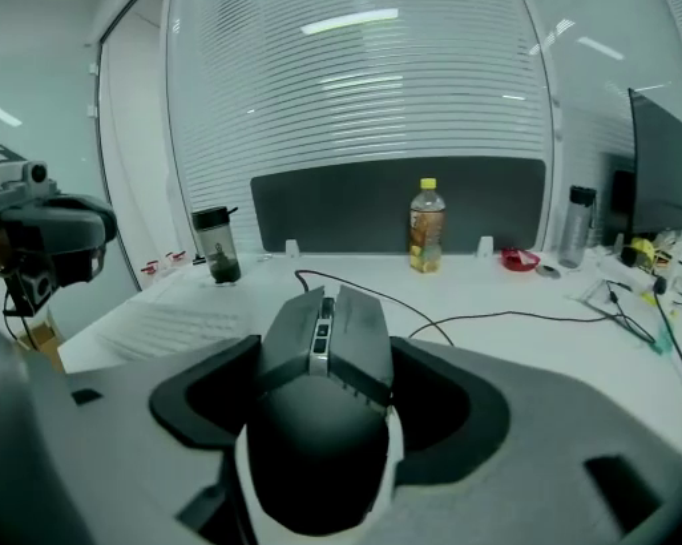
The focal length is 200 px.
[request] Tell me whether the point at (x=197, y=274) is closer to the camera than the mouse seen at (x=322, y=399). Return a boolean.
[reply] false
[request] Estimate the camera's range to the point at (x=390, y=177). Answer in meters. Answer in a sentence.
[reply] In this image, the depth of the point at (x=390, y=177) is roughly 0.440 m.
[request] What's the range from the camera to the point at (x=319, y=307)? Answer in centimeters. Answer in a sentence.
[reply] Seen from the camera, the point at (x=319, y=307) lies at a depth of 11.5 cm.
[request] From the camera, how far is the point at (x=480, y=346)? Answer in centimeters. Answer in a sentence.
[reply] The camera sees the point at (x=480, y=346) at a depth of 26.2 cm.
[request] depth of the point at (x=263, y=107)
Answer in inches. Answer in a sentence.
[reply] The depth of the point at (x=263, y=107) is 16.9 in.
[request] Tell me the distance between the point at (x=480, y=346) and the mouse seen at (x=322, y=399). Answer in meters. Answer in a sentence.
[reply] The Euclidean distance from the point at (x=480, y=346) to the mouse seen at (x=322, y=399) measures 0.278 m.
